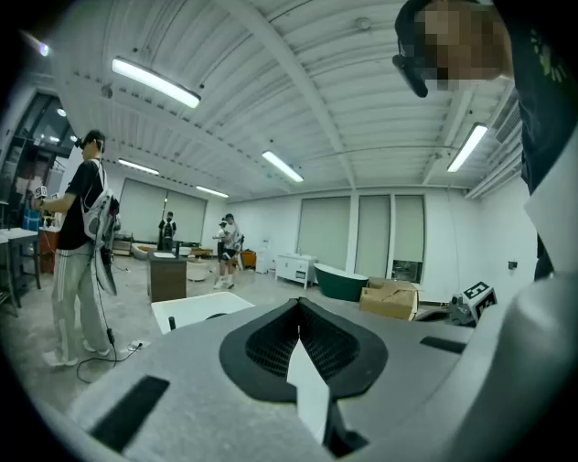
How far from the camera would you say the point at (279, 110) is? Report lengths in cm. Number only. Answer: 153.7
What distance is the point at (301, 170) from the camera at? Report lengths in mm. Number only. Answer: 3175
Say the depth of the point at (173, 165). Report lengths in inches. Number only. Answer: 120.7
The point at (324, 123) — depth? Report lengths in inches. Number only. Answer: 58.5
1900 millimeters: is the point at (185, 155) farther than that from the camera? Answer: Yes.
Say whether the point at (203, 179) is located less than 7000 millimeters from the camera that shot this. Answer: Yes.
